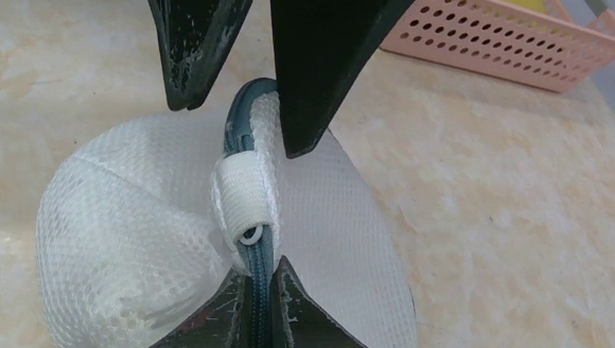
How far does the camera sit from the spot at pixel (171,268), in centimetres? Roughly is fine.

15

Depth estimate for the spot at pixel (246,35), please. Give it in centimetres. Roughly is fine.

39

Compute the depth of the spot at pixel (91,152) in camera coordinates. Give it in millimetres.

186

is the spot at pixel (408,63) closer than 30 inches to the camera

yes

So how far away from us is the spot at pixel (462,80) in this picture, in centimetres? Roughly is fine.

50

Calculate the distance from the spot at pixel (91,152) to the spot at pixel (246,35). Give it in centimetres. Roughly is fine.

23

